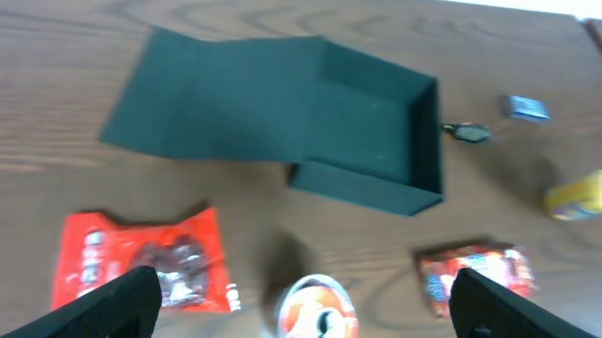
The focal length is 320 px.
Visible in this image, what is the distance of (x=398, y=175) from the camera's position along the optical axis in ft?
1.55

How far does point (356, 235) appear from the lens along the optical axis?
421 mm

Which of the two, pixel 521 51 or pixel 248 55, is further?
pixel 521 51

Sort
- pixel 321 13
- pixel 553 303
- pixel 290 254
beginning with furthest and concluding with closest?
pixel 321 13, pixel 553 303, pixel 290 254

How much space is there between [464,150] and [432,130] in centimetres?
13.5

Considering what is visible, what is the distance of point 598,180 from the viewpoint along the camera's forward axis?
0.46 m

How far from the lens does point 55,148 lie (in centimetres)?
36.4

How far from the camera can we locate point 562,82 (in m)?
0.69

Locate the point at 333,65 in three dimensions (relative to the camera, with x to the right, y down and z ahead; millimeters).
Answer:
(49, -157, 481)

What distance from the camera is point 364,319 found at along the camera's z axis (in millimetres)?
380

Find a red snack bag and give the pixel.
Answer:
[145, 260]

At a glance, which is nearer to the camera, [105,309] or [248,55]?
[105,309]

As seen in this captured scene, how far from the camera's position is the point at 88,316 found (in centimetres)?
6.6

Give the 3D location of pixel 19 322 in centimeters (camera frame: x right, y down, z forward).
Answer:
(-26.5, 14.5, 29.6)

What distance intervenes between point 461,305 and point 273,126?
1.051 feet

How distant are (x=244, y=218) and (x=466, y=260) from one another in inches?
11.26

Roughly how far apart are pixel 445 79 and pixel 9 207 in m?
0.67

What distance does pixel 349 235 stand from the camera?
1.374ft
